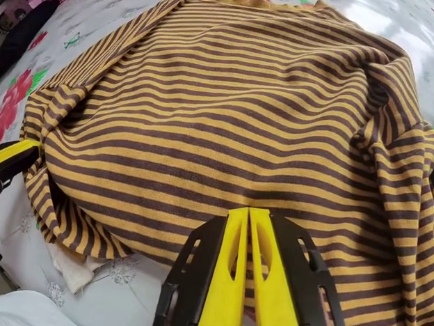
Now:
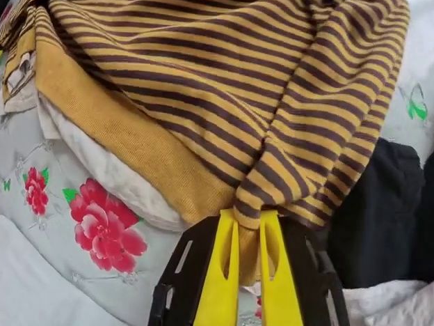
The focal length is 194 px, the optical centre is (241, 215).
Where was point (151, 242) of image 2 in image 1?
hidden
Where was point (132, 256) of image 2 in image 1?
hidden
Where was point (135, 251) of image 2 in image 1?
hidden
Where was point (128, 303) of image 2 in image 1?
out of view
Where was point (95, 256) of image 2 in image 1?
hidden
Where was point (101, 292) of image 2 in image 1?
out of view
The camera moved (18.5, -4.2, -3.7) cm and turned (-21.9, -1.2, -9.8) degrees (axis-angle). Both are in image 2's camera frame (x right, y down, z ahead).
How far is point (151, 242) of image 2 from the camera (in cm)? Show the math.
Match in image 1: hidden, so can't triangulate
Depth by eye: about 20.9 cm
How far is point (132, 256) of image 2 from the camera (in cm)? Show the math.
Match in image 1: hidden, so can't triangulate
Depth by eye: about 21.6 cm
